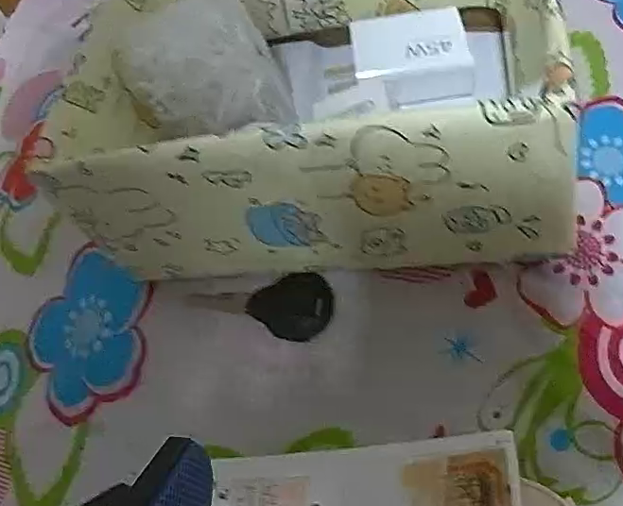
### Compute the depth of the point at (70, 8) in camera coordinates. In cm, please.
45.5 centimeters

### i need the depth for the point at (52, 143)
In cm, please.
21.3 centimeters

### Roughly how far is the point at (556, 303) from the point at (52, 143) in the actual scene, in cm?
21.5 centimeters

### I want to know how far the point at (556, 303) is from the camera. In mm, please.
224 millimeters

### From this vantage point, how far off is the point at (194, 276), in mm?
268 millimeters

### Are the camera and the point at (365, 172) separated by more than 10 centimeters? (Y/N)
Y

